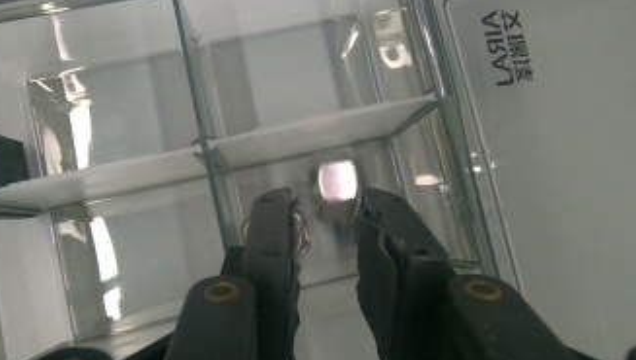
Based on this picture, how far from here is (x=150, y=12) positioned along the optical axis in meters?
0.152

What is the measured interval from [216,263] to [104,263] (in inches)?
1.54

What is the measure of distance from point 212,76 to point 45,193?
6.8 cm

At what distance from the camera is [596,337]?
0.155 metres

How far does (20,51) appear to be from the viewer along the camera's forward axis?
0.475ft

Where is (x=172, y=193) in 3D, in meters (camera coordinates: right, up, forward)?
(-0.052, -0.005, 0.146)

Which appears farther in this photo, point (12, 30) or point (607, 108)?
point (607, 108)

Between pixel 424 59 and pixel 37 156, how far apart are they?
0.132m

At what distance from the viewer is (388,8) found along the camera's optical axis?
0.534ft

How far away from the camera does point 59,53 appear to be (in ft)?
0.481

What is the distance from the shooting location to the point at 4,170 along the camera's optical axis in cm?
12.8

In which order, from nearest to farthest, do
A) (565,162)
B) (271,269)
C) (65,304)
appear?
(271,269) < (65,304) < (565,162)

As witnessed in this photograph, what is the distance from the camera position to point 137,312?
0.141 metres

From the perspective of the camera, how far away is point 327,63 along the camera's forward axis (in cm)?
15.8

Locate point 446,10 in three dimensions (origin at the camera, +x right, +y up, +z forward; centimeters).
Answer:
(4.3, 5.7, 14.8)

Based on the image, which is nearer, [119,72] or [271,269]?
[271,269]

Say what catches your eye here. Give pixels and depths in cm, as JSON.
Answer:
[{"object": "small metal nut", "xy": [337, 183], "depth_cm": 13.1}]

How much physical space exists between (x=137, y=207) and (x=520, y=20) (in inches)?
5.91
